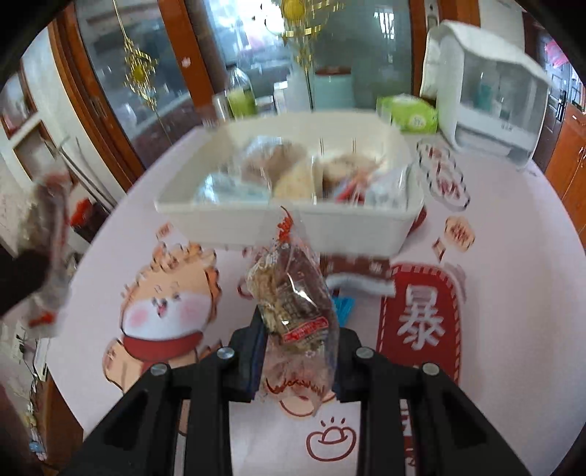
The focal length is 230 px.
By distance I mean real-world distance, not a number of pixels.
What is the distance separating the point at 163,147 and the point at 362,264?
1.624 m

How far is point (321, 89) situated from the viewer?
420 millimetres

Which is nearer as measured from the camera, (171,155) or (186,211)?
(186,211)

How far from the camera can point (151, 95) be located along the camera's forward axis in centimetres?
60.5

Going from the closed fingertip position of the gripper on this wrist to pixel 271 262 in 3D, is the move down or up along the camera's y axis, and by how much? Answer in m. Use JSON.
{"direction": "up", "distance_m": 0.032}

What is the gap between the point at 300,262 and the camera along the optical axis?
4.07 inches

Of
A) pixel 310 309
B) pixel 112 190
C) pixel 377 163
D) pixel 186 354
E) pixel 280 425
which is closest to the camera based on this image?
pixel 310 309

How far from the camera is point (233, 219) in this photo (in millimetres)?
234

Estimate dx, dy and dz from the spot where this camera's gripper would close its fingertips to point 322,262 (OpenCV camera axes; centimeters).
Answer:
(3.1, -2.5, 12.0)

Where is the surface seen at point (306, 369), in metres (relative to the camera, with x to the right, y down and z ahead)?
(0.006, 0.052, 0.090)

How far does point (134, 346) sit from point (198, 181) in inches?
10.59

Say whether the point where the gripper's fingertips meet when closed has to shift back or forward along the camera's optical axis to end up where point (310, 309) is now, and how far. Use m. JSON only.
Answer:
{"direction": "back", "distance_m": 0.036}

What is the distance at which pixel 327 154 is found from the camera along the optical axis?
38.6cm

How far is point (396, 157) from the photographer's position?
0.272 meters

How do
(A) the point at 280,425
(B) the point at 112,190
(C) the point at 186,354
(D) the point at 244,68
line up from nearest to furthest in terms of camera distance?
1. (A) the point at 280,425
2. (C) the point at 186,354
3. (D) the point at 244,68
4. (B) the point at 112,190

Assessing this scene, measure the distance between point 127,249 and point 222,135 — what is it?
0.935 ft

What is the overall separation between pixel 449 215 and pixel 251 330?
313mm

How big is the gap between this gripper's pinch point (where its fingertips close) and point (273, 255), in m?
0.043

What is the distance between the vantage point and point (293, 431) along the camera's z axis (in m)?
0.158

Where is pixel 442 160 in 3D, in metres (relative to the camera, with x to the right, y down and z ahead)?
(0.294, -0.181, 0.342)

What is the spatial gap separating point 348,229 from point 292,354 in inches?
5.78

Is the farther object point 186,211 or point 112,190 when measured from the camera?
point 112,190

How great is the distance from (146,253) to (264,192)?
233 millimetres

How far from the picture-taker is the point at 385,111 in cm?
40.2

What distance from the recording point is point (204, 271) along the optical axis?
11.04 inches

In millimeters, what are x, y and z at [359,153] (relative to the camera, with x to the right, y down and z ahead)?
(121, -180, 371)

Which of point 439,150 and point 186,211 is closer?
point 186,211
